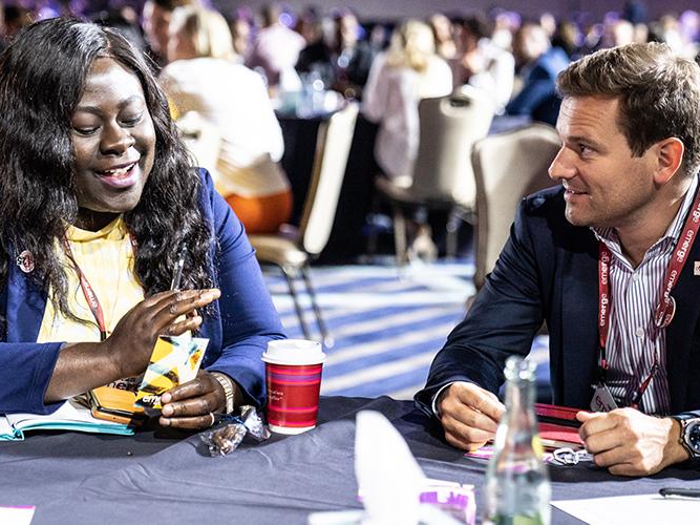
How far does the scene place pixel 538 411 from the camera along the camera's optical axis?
1617mm

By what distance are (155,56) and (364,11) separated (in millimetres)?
20836

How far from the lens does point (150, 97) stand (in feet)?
6.04

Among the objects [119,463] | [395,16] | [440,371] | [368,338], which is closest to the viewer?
[119,463]

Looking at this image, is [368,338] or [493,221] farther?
[368,338]

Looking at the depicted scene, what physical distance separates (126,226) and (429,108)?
4.22 meters

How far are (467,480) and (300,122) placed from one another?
5034 millimetres

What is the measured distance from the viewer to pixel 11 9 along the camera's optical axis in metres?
8.46

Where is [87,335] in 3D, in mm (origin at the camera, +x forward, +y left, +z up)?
(1759, 413, -115)

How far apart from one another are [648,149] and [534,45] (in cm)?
721

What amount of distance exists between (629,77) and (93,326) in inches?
36.7

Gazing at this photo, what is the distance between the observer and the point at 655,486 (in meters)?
1.39

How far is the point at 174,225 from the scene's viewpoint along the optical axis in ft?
6.04

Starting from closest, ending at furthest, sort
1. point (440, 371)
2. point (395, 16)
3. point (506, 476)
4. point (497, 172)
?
point (506, 476)
point (440, 371)
point (497, 172)
point (395, 16)

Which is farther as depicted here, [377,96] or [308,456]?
[377,96]

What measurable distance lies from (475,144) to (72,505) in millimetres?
2387

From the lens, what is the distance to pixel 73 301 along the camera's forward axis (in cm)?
176

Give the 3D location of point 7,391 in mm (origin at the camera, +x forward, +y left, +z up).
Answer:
(1525, 467, -175)

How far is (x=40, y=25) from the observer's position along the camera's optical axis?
1.78 meters

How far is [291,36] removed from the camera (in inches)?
408

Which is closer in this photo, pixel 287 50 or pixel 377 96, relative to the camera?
pixel 377 96

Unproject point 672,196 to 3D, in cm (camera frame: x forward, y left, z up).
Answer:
(185, -53, 11)

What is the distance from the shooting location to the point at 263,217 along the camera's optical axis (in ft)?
15.1
